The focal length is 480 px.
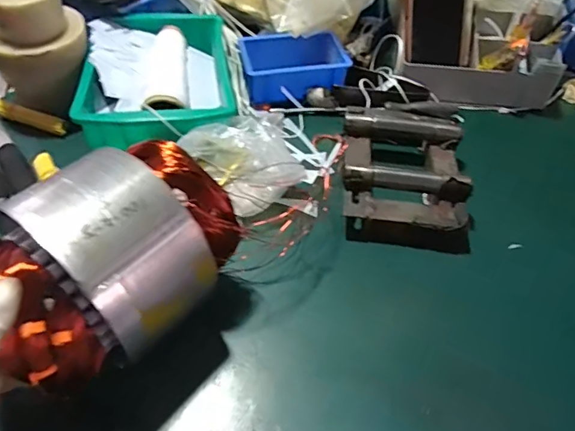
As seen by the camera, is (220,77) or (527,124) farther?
(527,124)

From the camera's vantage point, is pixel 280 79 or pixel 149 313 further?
pixel 280 79

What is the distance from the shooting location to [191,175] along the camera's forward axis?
1.296ft

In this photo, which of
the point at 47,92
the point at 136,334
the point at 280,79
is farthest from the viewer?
the point at 280,79

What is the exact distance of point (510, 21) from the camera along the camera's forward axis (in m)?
0.684

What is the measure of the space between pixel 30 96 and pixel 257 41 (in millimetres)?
310

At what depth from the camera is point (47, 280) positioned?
0.316 meters

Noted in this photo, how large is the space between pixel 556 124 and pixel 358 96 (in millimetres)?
291

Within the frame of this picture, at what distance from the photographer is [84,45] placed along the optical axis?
0.581 meters

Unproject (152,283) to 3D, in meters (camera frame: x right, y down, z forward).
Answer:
(-0.097, 0.049, 0.341)

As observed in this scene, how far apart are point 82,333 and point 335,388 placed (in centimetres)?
21.3

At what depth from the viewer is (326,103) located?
0.646 meters

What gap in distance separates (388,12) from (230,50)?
0.831ft

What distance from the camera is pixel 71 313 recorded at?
314mm

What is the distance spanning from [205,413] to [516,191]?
45.4 cm

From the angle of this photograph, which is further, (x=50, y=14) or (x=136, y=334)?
(x=50, y=14)

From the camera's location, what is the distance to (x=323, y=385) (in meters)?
0.412

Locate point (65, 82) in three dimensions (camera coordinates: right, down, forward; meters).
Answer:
(-0.272, -0.163, 0.582)

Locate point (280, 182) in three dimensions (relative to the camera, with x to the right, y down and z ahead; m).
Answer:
(-0.007, -0.035, 0.509)

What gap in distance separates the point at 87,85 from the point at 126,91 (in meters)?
0.048

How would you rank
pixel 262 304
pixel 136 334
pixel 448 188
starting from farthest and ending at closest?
pixel 448 188, pixel 262 304, pixel 136 334

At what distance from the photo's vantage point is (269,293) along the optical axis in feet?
1.512

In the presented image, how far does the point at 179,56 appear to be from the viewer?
616mm
